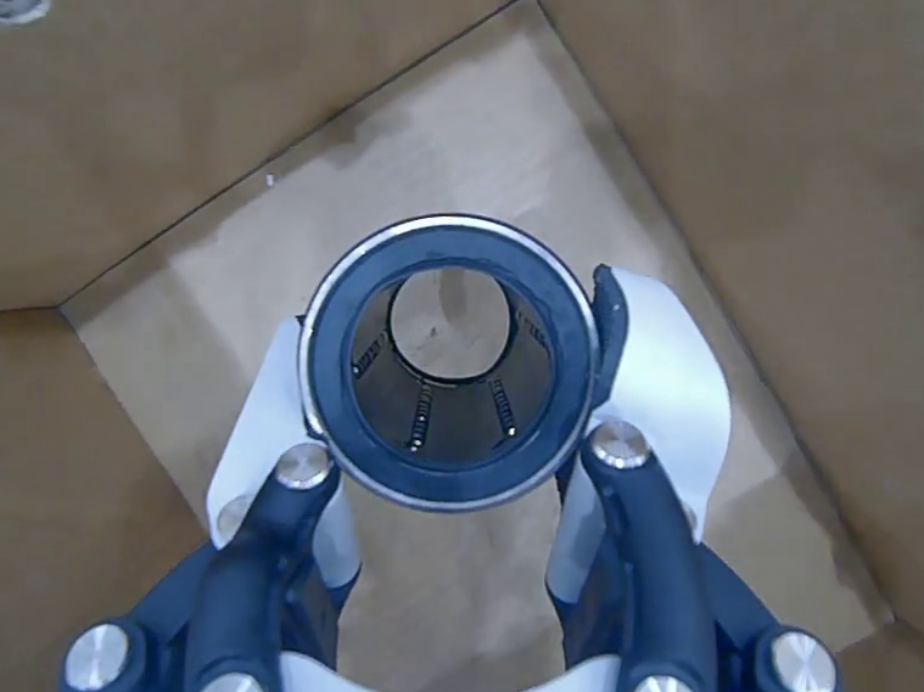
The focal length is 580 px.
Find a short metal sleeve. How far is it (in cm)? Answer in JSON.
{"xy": [446, 429], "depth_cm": 11.0}
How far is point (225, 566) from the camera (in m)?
0.074
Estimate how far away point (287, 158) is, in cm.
21.4
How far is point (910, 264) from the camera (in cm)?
10.8
